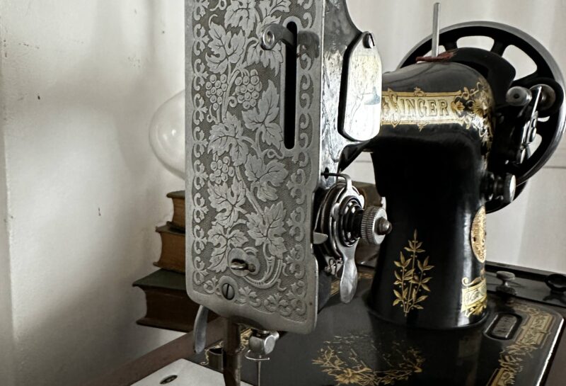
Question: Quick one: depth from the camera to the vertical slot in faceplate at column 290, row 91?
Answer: Approx. 29.5 centimetres.

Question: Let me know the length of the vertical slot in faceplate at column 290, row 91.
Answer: Approx. 5.0 centimetres.

